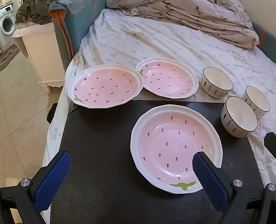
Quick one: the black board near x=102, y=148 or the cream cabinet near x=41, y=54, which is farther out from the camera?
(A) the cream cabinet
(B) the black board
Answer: A
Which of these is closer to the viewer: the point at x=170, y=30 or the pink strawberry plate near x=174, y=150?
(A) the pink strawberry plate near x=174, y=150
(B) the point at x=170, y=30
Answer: A
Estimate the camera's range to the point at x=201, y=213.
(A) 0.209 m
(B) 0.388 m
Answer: A
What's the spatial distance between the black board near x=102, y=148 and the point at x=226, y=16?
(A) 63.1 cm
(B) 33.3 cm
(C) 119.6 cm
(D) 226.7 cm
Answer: C
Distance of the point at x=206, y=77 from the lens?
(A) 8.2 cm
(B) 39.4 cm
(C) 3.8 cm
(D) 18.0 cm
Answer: B
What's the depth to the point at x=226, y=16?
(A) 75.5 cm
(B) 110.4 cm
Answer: A
